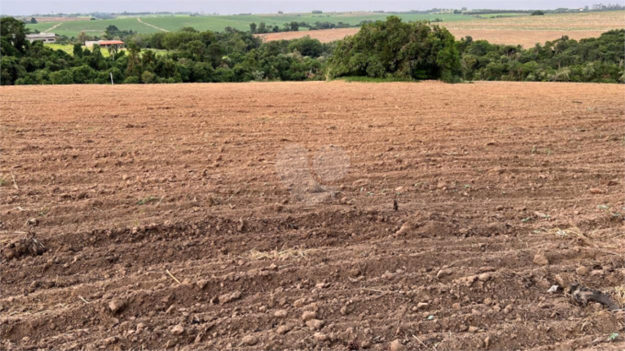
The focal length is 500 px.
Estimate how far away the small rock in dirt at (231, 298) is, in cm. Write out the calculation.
Edge pixels: (218, 300), (241, 293)
Physical size ≈ 16.6 cm
Apparent size = √((241 - 218)² + (300 - 293)²) = 24 px
Depth = focal length · physical size / apparent size = 500 · 16.6 / 24 = 345.8 cm
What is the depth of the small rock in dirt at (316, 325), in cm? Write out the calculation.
Edge pixels: (305, 322), (324, 322)
Physical size ≈ 12.3 cm
Apparent size = 324 - 305 = 19 px
Depth = focal length · physical size / apparent size = 500 · 12.3 / 19 = 323.7 cm
